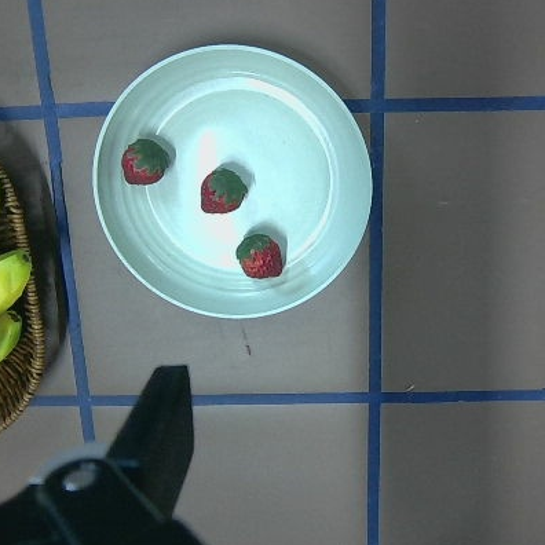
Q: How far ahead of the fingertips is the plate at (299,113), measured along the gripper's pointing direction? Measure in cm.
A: 31.1 centimetres.
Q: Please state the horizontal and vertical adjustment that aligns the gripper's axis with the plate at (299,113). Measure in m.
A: 0.045 metres left; 0.052 metres up.
